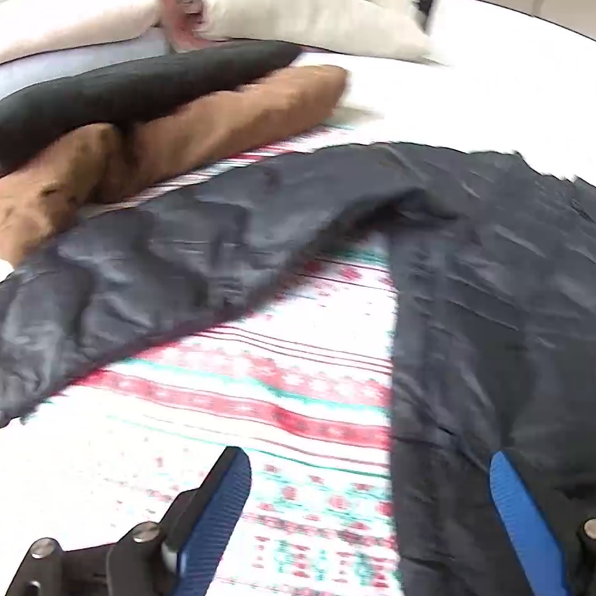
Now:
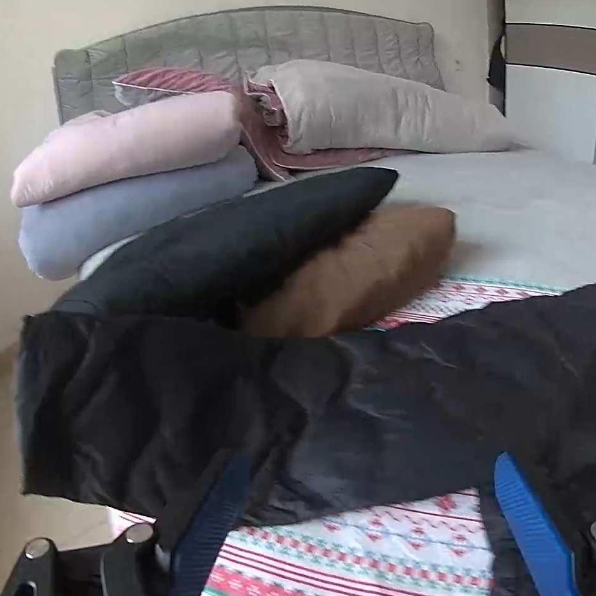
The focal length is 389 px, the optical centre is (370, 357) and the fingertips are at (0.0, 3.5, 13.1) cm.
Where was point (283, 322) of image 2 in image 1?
[171, 133]
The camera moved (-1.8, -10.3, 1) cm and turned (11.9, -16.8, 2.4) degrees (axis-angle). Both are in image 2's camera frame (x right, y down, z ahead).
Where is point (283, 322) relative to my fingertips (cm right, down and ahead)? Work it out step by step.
In image 1: (171, 133)
Lens distortion: too large to triangulate
Depth ≈ 34.8 cm
Right of the camera = (x − centre x) × depth ÷ focal length = (283 − 370) × 34.8 ÷ 389 = -7.8 cm
Down from the camera = (y − centre y) × depth ÷ focal length = (322 − 357) × 34.8 ÷ 389 = -3.1 cm
Offset = (right, down, depth) − fingertips = (-7.8, -3.1, 34.8) − (0.0, 3.5, 13.1) = (-7.8, -6.6, 21.7) cm
Between the fingers? no
